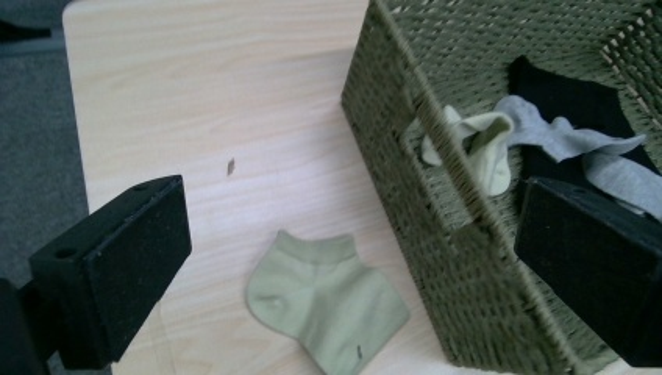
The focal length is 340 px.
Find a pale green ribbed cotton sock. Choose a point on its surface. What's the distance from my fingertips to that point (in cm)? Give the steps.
Where the fingertips would meet: at (361, 193), depth ≈ 11.2 cm
Pale green ribbed cotton sock: at (322, 299), depth ≈ 26.8 cm
Forward = object depth − fingertip depth = 26.8 − 11.2 = 15.6 cm
Right of the fingertips ≈ -1.7 cm
Down from the fingertips ≈ 8.6 cm
Total distance = √(forward² + right² + down²) = √(15.6² + (-1.7)² + 8.6²) = 17.9 cm
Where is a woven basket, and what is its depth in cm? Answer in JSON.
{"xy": [437, 49], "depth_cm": 32.5}
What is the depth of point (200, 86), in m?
0.32
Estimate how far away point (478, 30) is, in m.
0.32
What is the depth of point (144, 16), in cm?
34.4
